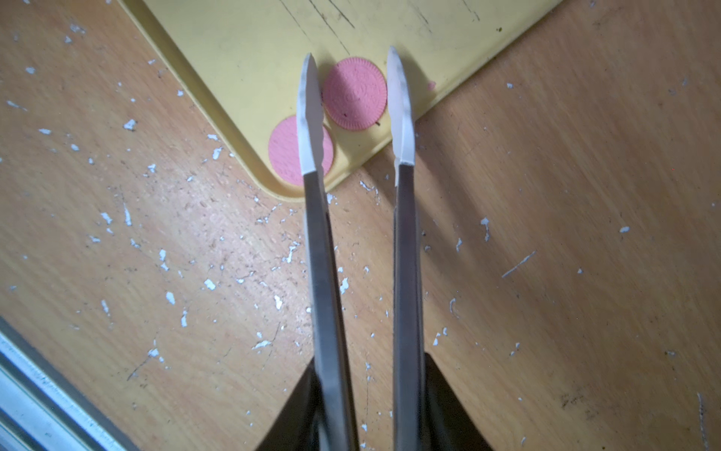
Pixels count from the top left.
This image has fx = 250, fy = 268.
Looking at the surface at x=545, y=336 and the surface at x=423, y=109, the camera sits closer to the surface at x=423, y=109.
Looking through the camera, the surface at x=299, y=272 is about 0.182 m away.
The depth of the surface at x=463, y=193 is 0.183 m.
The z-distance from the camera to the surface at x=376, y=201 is 0.179 m.
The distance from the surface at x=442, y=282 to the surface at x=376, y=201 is 0.075 m.
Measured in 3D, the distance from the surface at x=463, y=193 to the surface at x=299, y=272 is 0.130 m.
